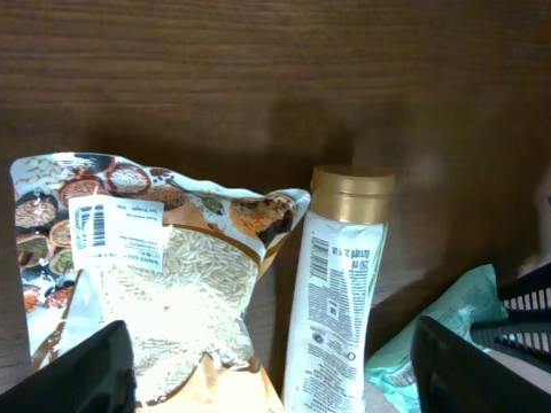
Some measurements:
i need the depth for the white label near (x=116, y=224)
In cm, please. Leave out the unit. 19.5
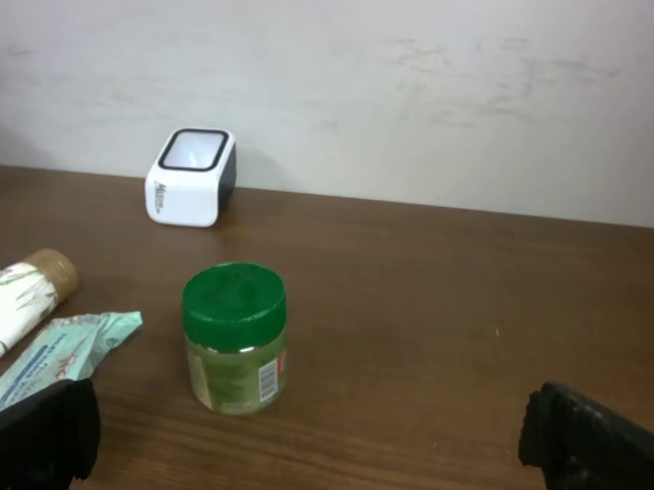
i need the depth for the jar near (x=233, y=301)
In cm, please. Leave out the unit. 27.4
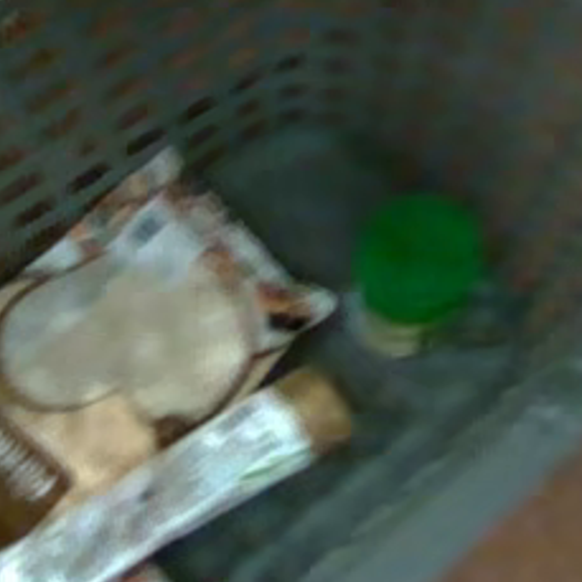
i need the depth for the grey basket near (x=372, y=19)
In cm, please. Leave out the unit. 45.2
